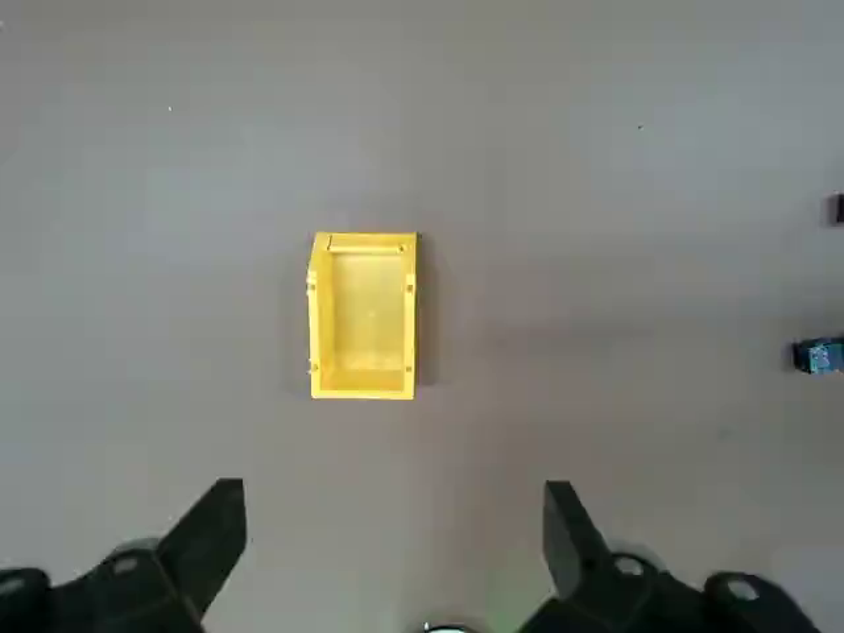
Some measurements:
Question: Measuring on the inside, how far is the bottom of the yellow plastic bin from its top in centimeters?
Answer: 7.0

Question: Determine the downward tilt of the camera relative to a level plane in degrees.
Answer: 79

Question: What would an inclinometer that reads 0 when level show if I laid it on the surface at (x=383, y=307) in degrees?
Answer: 3

